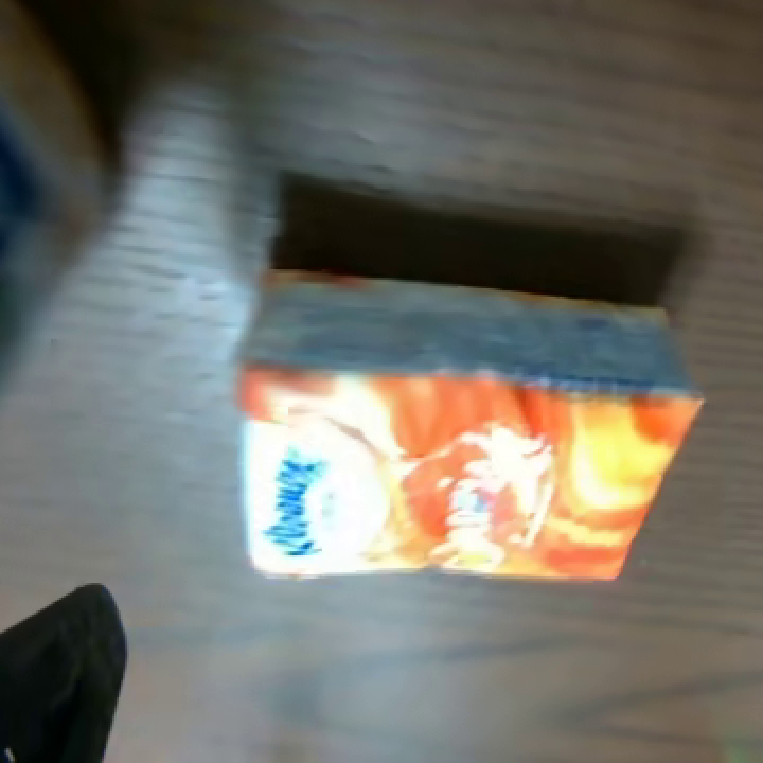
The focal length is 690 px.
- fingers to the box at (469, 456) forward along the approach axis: 2.3 cm
